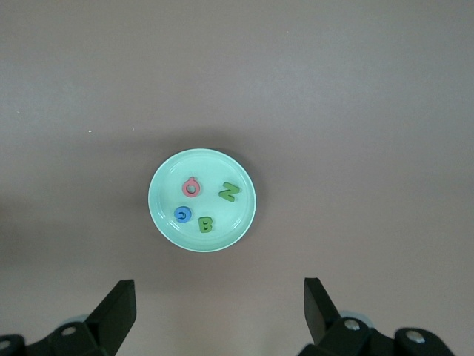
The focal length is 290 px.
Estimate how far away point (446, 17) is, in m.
0.47
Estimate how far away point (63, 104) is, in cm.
52.1
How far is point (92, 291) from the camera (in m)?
0.60
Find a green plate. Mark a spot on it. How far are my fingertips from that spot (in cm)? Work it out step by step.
Where the fingertips would meet: at (219, 283), depth ≈ 16.4 cm
Green plate: at (201, 182), depth ≈ 54.1 cm
Forward = object depth - fingertip depth = 54.1 - 16.4 = 37.7 cm
Right of the fingertips ≈ -5.9 cm
Down from the fingertips ≈ -5.4 cm
Straight-line distance = √(forward² + right² + down²) = √(37.7² + (-5.9)² + (-5.4)²) = 38.5 cm
